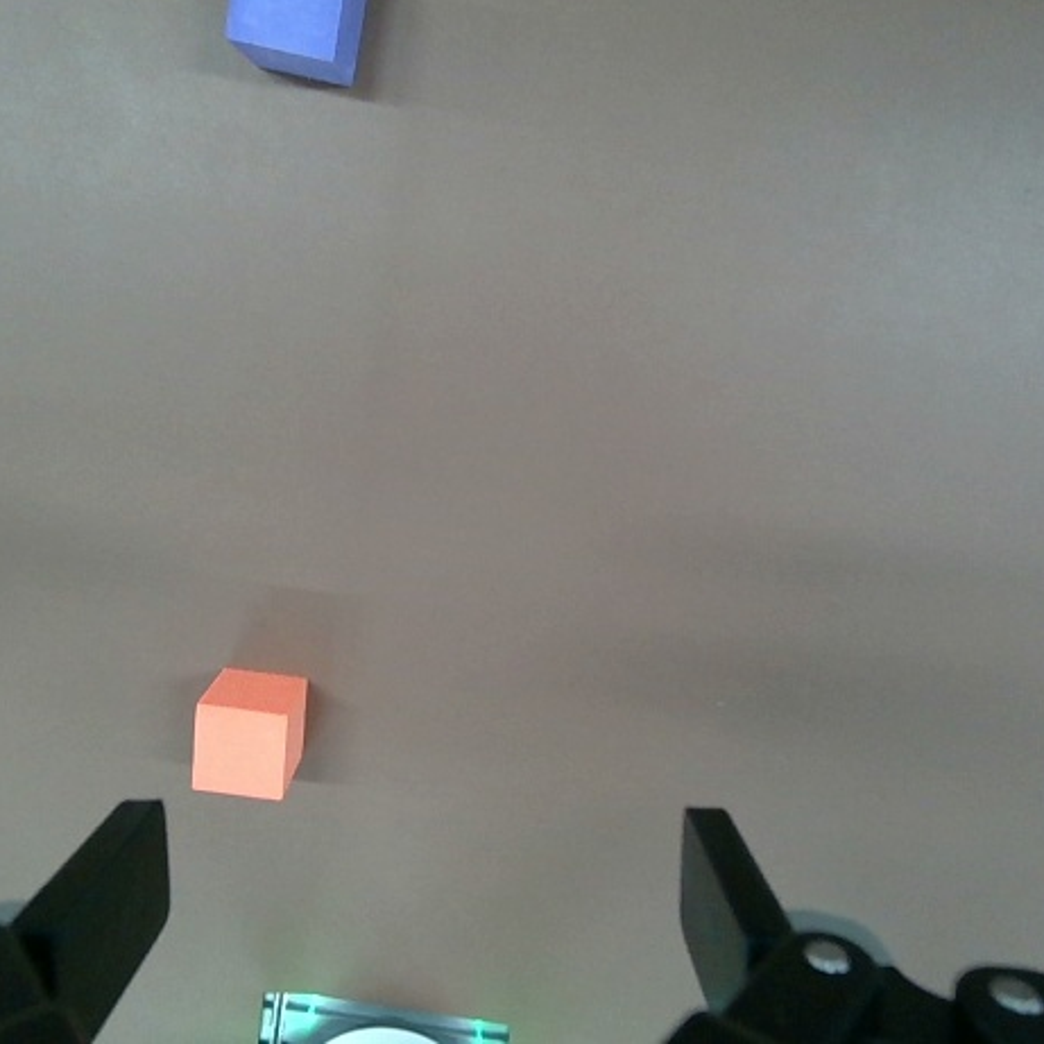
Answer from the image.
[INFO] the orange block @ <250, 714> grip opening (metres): 0.069
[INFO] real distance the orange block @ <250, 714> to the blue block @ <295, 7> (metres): 0.417
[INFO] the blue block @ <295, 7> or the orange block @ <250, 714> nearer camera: blue block
